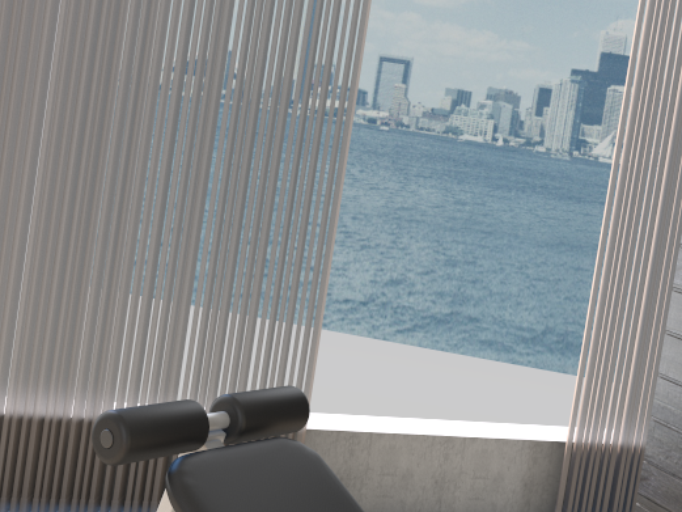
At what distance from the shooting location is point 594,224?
32054 mm

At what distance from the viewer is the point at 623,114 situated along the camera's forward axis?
3.76 metres

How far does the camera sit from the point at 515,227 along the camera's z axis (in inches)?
1275

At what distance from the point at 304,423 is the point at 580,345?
102 ft

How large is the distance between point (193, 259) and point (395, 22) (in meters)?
29.8

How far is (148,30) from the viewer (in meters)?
3.17

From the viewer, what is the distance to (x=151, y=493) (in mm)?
3427

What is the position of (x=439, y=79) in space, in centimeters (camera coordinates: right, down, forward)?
(274, -494, 3229)

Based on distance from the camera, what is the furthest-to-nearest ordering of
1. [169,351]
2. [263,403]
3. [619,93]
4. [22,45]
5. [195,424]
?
[619,93]
[169,351]
[22,45]
[263,403]
[195,424]

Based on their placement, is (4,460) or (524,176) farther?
(524,176)

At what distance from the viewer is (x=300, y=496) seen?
1855 millimetres

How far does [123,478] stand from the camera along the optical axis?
3.38 meters

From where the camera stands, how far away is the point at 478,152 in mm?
32335

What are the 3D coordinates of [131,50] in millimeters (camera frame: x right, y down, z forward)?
(-582, -570, 3180)

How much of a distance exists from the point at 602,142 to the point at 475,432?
94.9 ft

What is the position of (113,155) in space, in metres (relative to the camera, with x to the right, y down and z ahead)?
(-0.63, -0.28, 3.19)

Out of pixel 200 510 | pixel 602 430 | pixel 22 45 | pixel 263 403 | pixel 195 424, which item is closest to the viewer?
pixel 200 510

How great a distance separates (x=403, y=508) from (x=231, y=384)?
77cm

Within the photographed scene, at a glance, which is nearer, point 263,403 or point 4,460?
point 263,403

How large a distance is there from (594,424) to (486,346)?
95.6ft

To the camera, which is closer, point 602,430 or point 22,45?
point 22,45

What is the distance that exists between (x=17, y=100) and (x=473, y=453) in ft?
6.07

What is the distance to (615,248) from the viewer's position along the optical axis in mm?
3884
